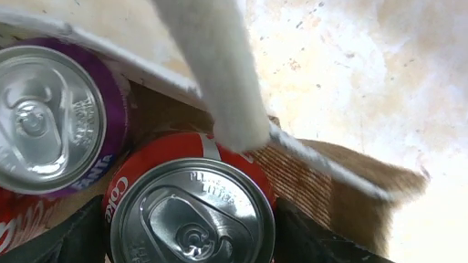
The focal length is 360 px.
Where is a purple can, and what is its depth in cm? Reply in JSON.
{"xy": [42, 106], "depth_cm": 13.0}
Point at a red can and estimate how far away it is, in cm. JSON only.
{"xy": [7, 217], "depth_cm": 15.0}
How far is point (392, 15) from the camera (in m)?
0.242
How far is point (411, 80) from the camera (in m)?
0.249
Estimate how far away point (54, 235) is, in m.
0.102
